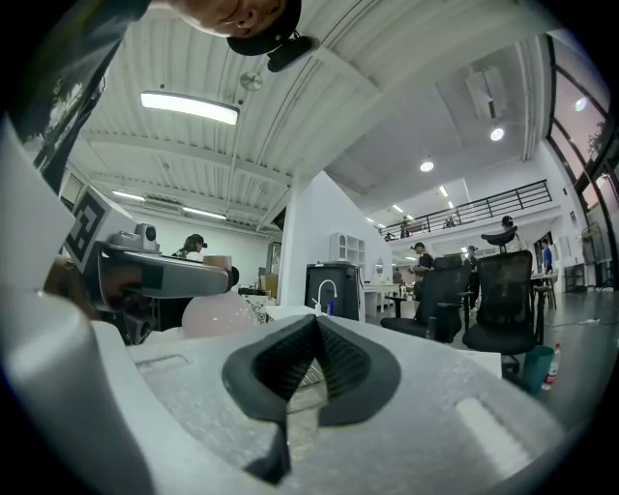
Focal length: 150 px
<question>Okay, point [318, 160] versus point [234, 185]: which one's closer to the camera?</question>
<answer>point [318, 160]</answer>
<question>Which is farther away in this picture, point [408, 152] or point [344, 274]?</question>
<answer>point [408, 152]</answer>
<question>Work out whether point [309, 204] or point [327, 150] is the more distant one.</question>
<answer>point [309, 204]</answer>
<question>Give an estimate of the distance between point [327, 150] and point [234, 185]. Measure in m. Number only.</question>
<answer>2.1</answer>
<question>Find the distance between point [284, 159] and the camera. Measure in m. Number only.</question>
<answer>2.1</answer>
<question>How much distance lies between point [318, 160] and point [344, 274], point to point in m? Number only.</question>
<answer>1.5</answer>
